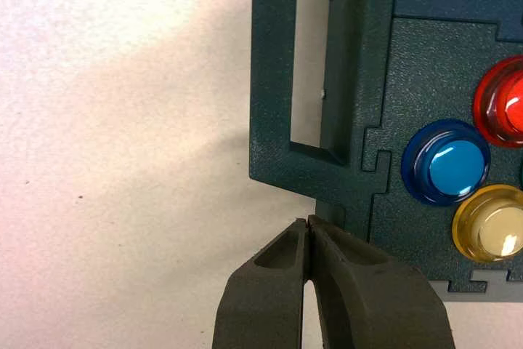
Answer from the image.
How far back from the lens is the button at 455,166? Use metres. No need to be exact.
0.11
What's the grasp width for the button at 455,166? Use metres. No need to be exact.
0.03
